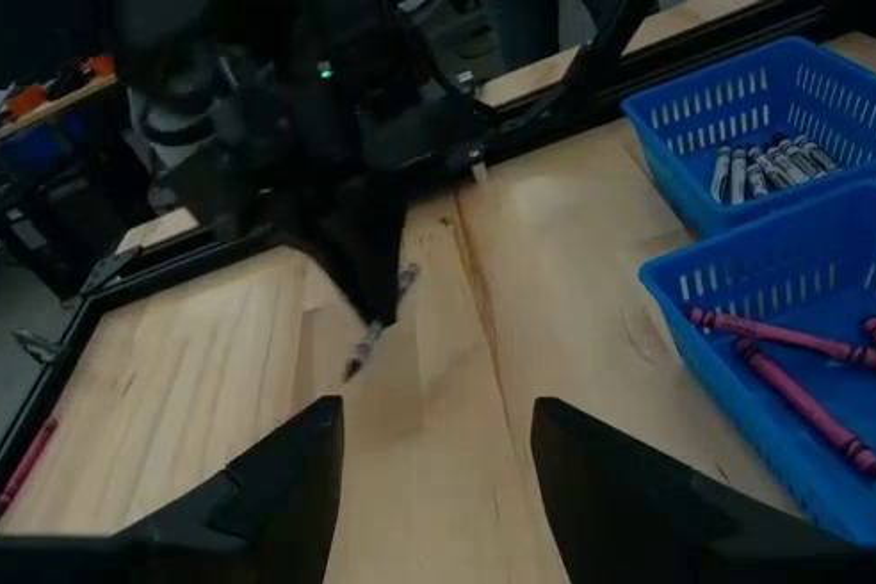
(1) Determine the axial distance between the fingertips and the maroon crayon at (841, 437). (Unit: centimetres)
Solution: 10.7cm along the approach axis.
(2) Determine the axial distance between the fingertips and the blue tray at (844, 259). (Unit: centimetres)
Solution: 17.8cm along the approach axis.
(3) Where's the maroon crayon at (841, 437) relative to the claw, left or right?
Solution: Right, as far as I can tell.
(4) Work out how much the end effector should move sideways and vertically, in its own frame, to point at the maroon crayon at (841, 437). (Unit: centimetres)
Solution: You'd move 17.2cm to the right and 6.7cm down.
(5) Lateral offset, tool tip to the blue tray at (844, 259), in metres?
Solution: Roughly 0.211m to the right.
